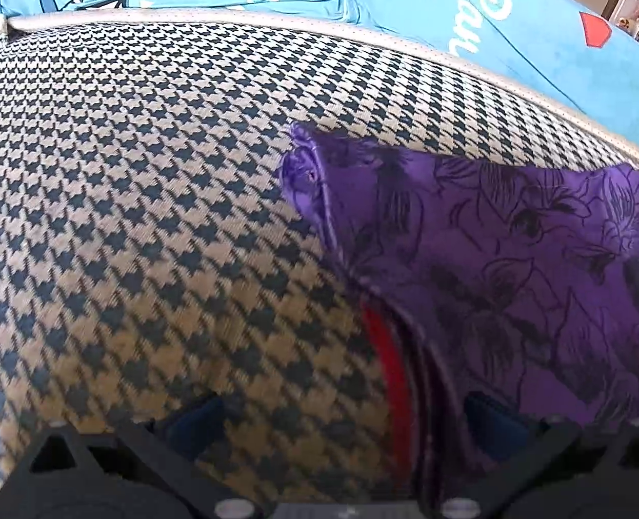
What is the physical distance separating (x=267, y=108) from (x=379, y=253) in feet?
0.61

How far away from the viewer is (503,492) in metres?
0.06

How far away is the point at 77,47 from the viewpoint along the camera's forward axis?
14.86 inches

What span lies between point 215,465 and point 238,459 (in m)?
0.01

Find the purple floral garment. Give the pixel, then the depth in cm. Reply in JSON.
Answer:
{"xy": [543, 272], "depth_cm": 22.9}

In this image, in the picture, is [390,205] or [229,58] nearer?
[390,205]

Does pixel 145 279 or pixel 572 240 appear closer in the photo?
pixel 145 279

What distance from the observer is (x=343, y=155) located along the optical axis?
24.8 cm

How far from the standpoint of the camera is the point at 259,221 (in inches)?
9.40

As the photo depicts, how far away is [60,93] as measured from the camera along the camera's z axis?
12.65 inches

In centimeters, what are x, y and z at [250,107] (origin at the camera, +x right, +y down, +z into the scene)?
(-6.2, -13.5, 31.7)

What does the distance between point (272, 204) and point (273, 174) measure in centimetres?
3.2

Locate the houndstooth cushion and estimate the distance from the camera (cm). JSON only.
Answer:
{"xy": [123, 220], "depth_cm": 22.5}

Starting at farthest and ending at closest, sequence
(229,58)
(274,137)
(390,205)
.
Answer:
1. (229,58)
2. (274,137)
3. (390,205)

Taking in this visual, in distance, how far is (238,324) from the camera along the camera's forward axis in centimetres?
19.2

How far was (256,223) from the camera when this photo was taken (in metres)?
0.24

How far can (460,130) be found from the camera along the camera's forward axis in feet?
1.11

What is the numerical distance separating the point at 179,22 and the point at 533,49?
487mm

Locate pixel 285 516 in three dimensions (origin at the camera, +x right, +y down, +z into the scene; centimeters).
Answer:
(-0.7, 4.5, 5.6)
